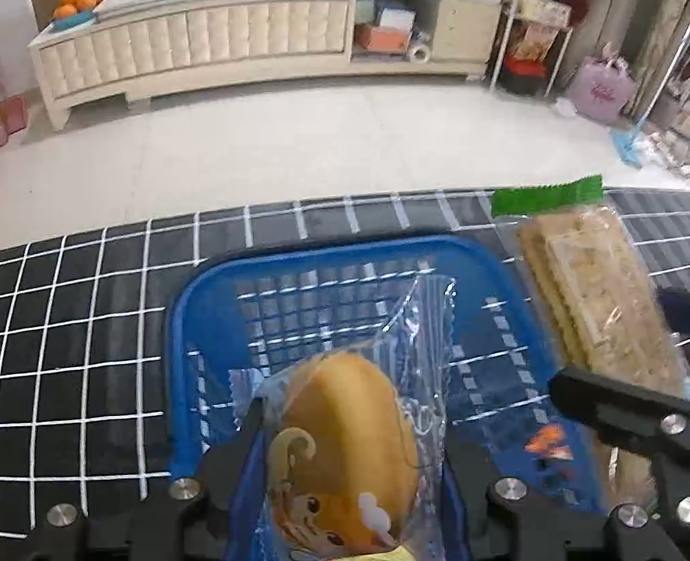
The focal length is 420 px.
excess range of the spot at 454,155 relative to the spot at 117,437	97 cm
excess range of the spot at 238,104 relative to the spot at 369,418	123 cm
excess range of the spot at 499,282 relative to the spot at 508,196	8 cm
